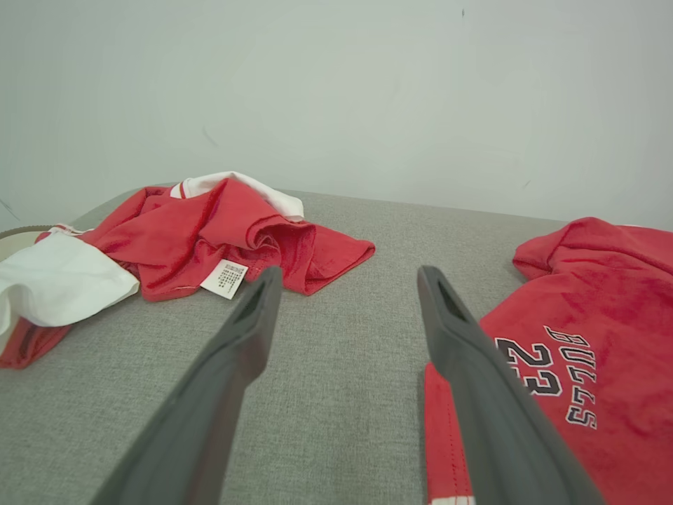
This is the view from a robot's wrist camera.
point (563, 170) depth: 55.8cm
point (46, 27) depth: 49.8cm
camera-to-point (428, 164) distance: 56.8cm
